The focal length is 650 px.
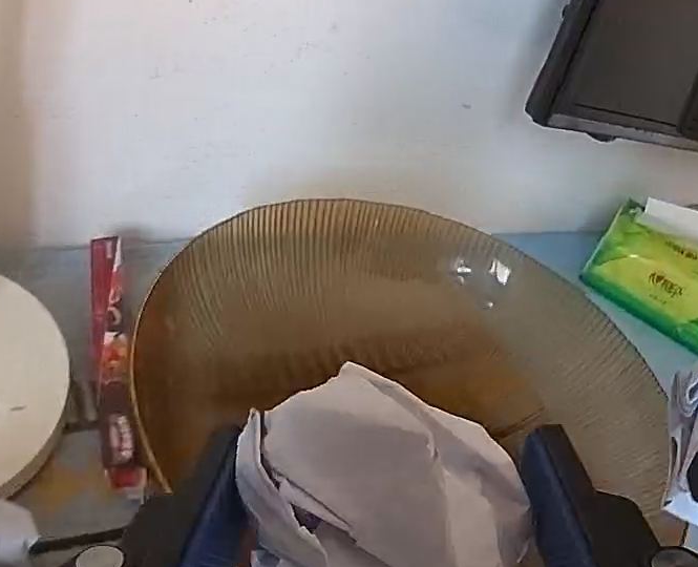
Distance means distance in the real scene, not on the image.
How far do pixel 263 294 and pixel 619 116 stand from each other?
0.23 meters

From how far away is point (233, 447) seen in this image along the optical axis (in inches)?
4.15

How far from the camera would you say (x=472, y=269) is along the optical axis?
0.38 metres

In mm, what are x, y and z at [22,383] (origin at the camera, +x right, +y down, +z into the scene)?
(-154, 47, 274)

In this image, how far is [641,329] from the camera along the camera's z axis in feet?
1.64

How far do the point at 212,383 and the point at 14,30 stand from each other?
202 millimetres

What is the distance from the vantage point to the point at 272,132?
1.259ft

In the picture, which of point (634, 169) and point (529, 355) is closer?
point (529, 355)

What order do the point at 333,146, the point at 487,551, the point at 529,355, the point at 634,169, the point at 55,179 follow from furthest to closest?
the point at 634,169, the point at 333,146, the point at 529,355, the point at 55,179, the point at 487,551

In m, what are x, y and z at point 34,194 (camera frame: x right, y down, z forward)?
(-0.181, -0.050, 0.337)

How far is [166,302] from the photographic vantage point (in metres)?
0.28

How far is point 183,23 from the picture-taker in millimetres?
313

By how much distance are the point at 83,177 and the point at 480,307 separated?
9.69 inches

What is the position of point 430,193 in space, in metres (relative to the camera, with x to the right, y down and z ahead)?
(0.061, -0.067, 0.476)

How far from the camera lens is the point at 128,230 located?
1.256 feet

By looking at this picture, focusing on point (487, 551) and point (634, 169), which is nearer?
point (487, 551)

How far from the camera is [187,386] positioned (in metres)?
0.28

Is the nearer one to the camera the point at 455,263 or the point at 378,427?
the point at 378,427

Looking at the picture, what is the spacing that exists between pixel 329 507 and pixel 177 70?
0.29 m

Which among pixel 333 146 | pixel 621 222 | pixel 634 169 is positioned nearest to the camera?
pixel 333 146

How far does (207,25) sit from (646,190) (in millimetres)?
469

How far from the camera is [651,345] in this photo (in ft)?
1.60

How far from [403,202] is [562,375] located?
180 mm
